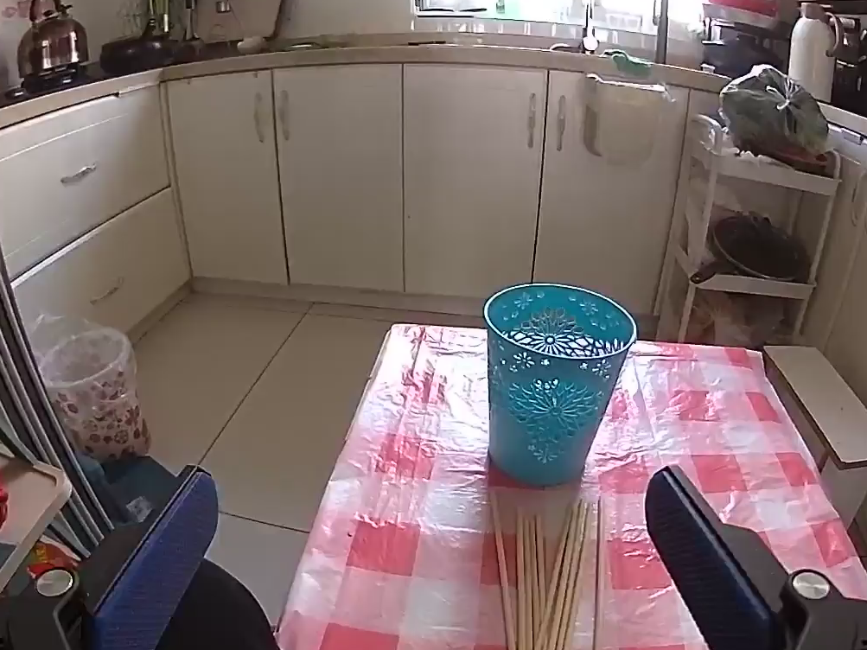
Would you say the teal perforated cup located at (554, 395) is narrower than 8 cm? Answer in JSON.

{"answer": false}

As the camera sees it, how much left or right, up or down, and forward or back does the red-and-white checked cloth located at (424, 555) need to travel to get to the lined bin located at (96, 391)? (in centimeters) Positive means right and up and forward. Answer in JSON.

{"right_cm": -65.9, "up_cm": 5.7, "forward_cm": 49.3}

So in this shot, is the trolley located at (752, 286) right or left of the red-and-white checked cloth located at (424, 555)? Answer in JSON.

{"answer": "right"}

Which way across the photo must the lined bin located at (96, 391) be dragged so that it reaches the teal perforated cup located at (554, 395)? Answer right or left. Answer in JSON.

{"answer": "right"}

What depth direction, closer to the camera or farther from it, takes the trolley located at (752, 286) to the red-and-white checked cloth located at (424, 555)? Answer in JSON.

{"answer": "closer"}

